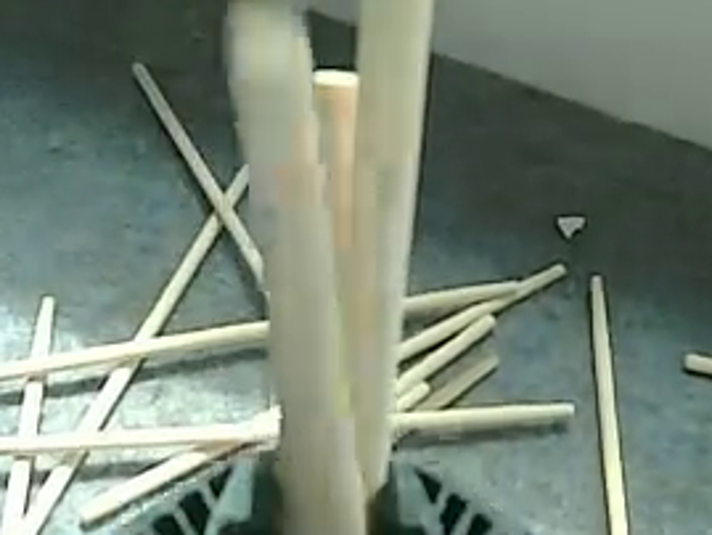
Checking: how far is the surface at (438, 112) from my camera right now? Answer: 49.4 cm.
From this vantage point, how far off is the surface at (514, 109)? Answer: 49.8 cm.
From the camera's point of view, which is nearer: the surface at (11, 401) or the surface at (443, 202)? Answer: The surface at (11, 401).
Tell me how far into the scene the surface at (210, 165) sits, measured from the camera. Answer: 46.7 cm.
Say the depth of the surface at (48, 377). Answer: 40.6 cm.
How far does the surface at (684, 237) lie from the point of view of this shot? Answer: 46.0 cm.
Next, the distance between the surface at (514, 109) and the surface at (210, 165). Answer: 13.0 cm.
